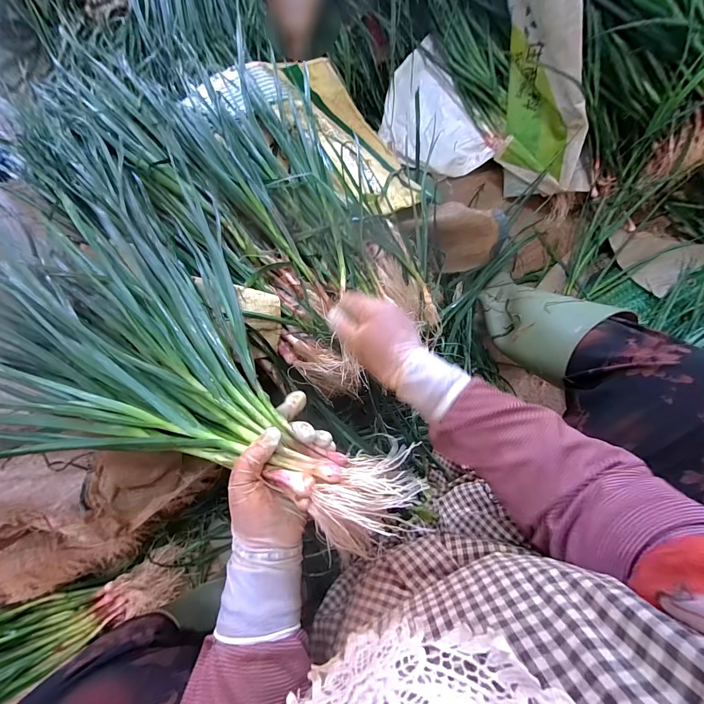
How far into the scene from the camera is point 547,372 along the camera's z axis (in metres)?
0.497

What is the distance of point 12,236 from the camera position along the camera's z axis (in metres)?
0.433

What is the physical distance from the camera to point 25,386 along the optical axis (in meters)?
0.361

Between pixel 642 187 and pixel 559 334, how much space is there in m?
0.471

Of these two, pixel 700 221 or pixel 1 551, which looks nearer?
pixel 1 551

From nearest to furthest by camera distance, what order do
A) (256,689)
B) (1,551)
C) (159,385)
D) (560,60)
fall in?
(256,689) → (159,385) → (1,551) → (560,60)

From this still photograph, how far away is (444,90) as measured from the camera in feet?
2.534

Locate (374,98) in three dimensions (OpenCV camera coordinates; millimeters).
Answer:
(53, -597, 802)

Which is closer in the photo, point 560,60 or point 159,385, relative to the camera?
point 159,385

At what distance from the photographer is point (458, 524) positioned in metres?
0.386

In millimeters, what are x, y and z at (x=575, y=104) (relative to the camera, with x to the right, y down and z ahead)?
(404, -446, 614)

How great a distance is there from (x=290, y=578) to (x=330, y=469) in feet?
0.317

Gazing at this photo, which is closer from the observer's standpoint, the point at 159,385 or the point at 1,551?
the point at 159,385

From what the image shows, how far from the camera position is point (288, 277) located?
0.452 m

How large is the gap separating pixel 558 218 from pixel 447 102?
0.367m

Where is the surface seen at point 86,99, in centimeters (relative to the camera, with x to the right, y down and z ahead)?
(-39.5, -37.6, 50.5)

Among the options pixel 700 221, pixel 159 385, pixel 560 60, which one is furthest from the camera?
pixel 700 221

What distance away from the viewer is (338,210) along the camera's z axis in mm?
465

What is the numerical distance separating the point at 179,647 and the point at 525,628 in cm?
29.9

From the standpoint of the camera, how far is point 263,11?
0.689m

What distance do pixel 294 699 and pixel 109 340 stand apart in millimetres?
350

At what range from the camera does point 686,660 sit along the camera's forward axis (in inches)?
4.96

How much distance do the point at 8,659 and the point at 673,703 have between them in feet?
2.582
